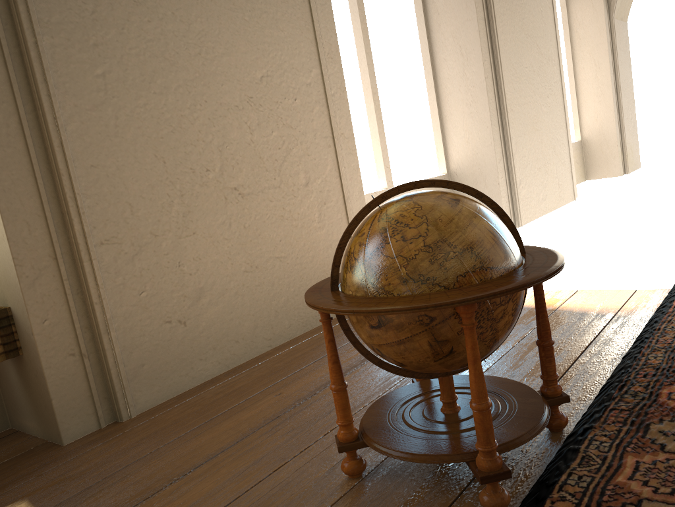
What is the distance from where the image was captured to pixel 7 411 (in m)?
4.70

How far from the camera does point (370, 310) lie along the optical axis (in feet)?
7.93

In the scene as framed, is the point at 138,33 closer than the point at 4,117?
No

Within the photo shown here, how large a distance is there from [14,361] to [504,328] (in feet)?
11.9

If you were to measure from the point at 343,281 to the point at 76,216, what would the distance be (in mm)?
2372

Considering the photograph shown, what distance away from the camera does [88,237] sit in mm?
4242

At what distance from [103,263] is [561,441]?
3.31m

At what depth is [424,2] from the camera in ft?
32.8

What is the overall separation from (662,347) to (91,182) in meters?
4.16

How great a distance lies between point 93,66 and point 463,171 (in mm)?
7195

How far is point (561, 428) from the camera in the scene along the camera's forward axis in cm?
309

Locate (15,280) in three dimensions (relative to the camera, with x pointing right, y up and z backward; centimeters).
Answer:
(-220, -10, -399)

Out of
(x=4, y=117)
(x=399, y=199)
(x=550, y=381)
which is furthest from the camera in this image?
(x=4, y=117)

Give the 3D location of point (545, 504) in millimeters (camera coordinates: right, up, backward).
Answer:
(885, -1015, -2487)

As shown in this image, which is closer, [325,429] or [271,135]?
[325,429]

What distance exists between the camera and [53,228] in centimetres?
414

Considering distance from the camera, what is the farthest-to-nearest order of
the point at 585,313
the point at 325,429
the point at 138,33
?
the point at 585,313
the point at 138,33
the point at 325,429

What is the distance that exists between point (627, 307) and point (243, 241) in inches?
133

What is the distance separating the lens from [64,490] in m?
3.47

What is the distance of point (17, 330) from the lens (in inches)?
165

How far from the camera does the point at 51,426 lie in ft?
13.8

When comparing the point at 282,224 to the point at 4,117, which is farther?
the point at 282,224

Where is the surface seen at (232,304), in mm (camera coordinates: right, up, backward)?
(-947, -355, -5267)
